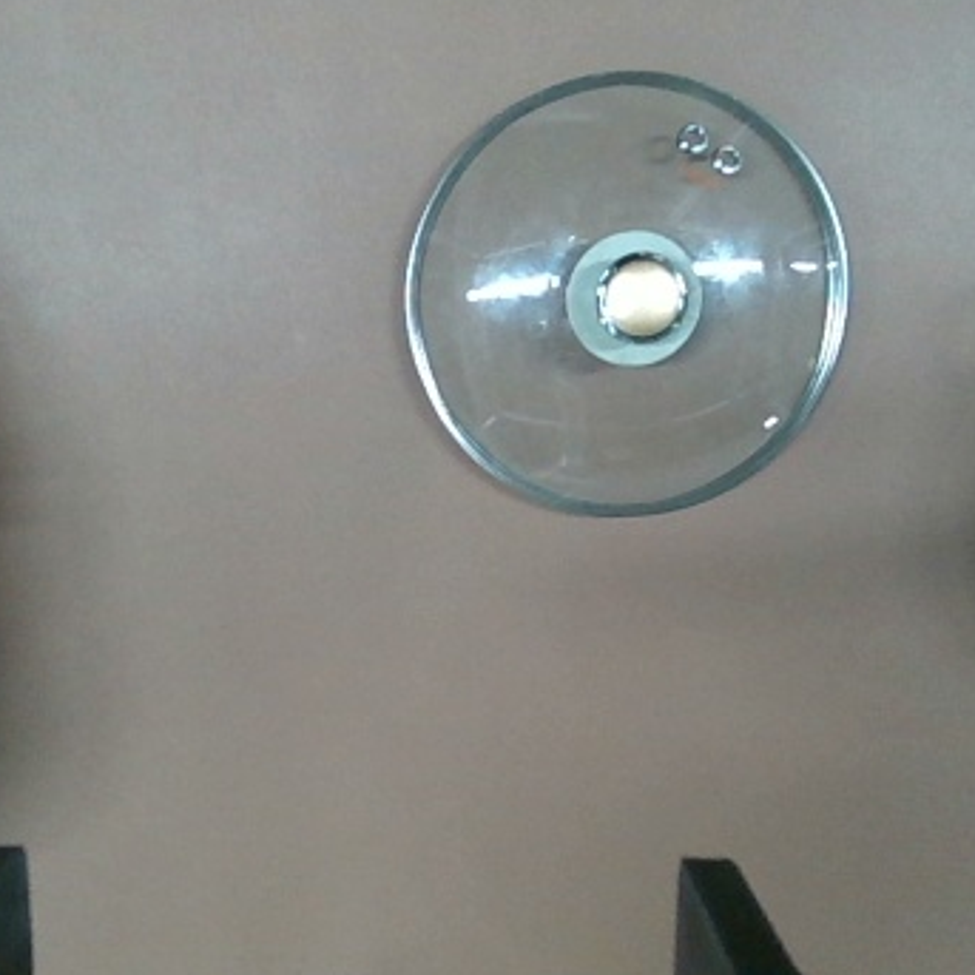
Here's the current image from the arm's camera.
Would the lid @ (626, 262) remain out ahead of the end effector after it moves 800 millimetres forward?

no

how far up or down should you move the gripper, in its own frame, to line up on the lid @ (626, 262), in mm? Reply in plain English.

Shift 147 millimetres up to line up.

In which lateral direction, left or right, does the lid @ (626, 262) sit relative to the gripper? Reply in plain English.

Right.

